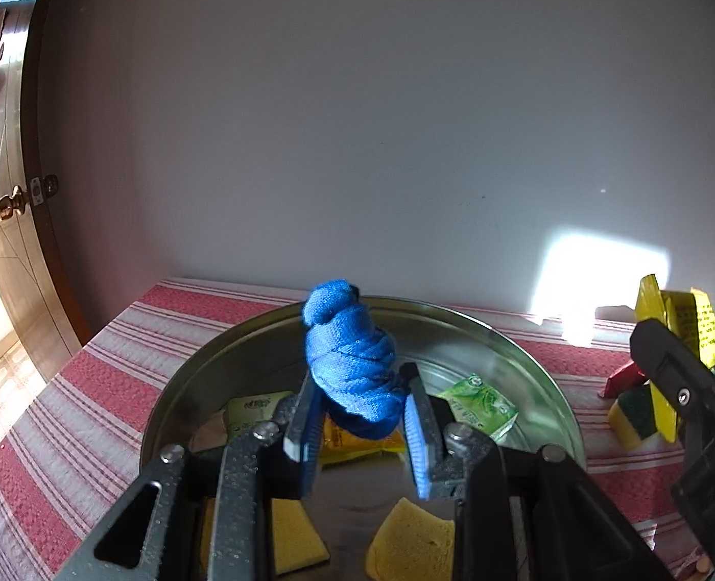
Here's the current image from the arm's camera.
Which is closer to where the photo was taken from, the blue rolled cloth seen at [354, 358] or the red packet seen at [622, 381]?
The blue rolled cloth.

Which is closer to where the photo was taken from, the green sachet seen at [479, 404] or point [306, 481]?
Point [306, 481].

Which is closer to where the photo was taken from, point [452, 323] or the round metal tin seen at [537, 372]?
The round metal tin seen at [537, 372].

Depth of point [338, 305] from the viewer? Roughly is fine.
Approximately 10 centimeters.

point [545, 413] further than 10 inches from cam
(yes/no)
No

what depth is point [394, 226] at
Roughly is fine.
I'd estimate 36 centimeters.

